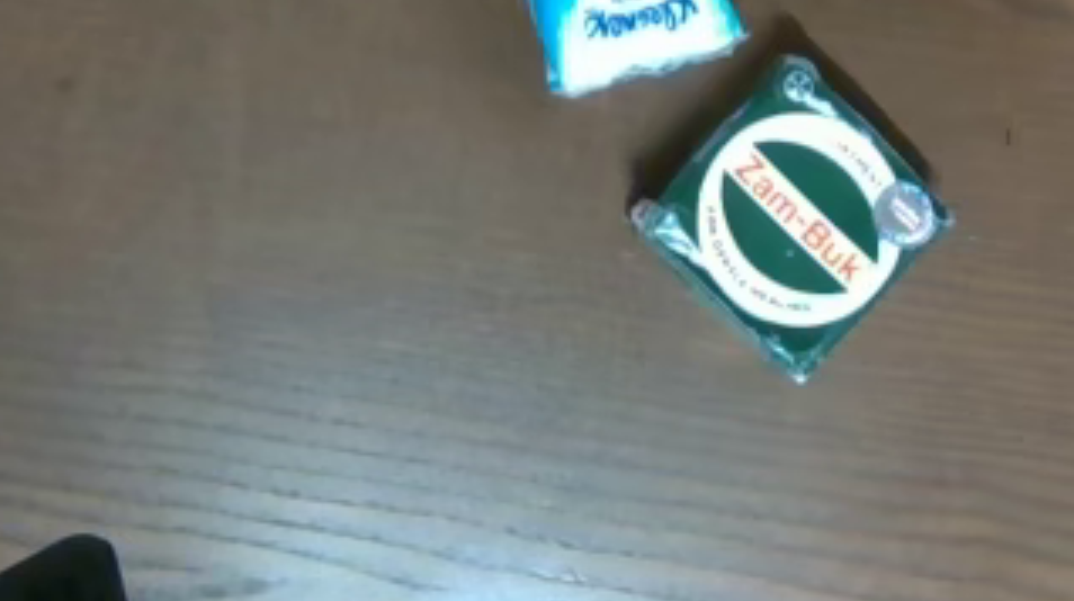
[request] How wide is the green Zam-Buk tin from the gripper's point of view?
[reply] approximately 0.062 m
[request] Looking at this photo, what's the depth of the green Zam-Buk tin?
[reply] approximately 0.290 m
